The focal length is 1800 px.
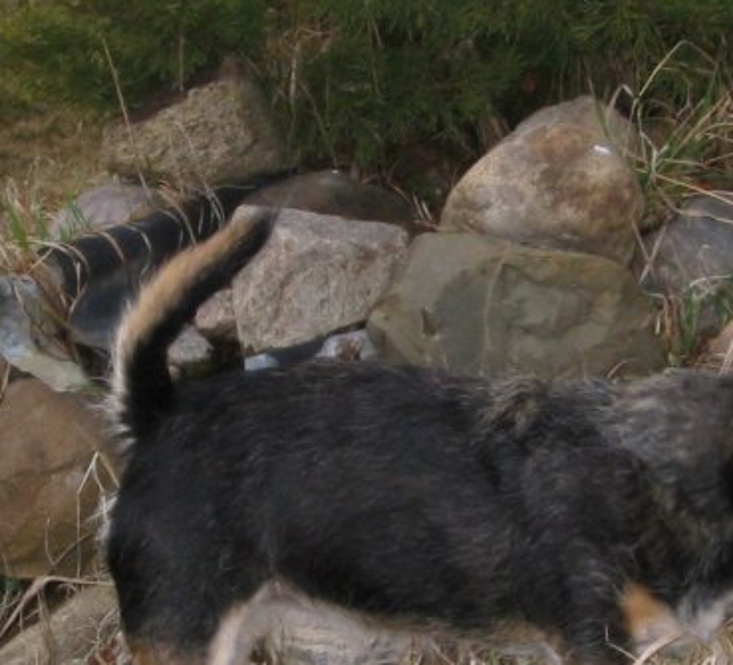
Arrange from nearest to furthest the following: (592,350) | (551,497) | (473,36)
(551,497) < (592,350) < (473,36)

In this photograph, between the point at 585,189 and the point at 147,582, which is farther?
the point at 585,189

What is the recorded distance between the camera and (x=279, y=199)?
629 cm

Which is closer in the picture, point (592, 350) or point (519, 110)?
point (592, 350)

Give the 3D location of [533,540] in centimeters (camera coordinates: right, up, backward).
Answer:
(39, -49, -417)

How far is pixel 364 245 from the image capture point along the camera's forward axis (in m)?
5.82

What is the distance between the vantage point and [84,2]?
6.22m

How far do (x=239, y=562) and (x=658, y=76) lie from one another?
2724mm

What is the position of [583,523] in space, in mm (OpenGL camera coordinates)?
(503, -443, -4148)

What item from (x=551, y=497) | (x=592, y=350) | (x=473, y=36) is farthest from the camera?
(x=473, y=36)

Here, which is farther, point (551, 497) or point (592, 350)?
point (592, 350)

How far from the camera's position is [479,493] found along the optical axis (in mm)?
4239

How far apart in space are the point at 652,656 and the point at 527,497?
0.53 m

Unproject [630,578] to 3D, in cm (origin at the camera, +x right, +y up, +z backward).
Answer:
(61, -57, -412)

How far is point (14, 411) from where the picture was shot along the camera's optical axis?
18.5 feet

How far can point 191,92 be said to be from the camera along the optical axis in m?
6.42

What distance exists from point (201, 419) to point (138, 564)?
1.26ft

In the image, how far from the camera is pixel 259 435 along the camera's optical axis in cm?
435

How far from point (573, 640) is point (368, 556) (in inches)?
20.6

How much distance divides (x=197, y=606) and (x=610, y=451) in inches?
40.9

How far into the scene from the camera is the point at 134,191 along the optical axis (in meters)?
6.54

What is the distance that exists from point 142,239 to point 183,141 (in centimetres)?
56

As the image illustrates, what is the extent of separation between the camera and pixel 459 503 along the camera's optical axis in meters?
4.24
